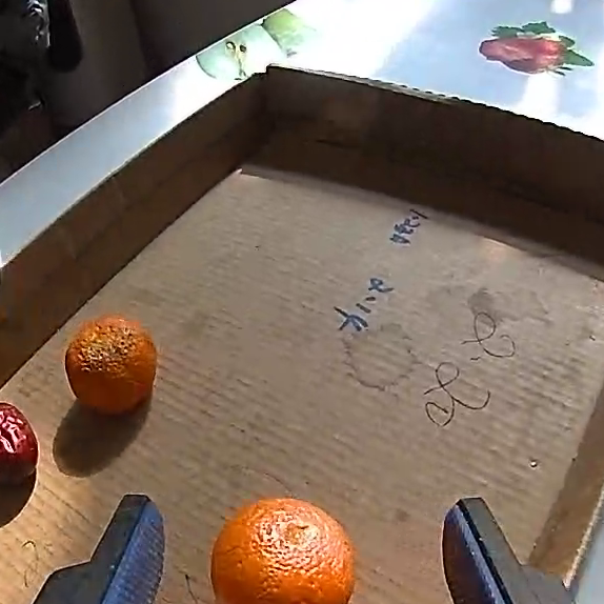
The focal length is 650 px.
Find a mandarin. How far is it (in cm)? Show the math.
Location: (283, 562)
Endpoints: (210, 568), (354, 568)
Size in pixels = 354 - 210 = 144 px
Physical size ≈ 3.4 cm
Depth = focal length · physical size / size in pixels = 650 · 3.4 / 144 = 15.3 cm
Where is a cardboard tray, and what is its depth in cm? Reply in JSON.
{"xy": [400, 301], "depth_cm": 23.0}
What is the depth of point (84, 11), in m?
1.63
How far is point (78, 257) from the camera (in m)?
0.25
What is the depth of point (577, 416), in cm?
19.1
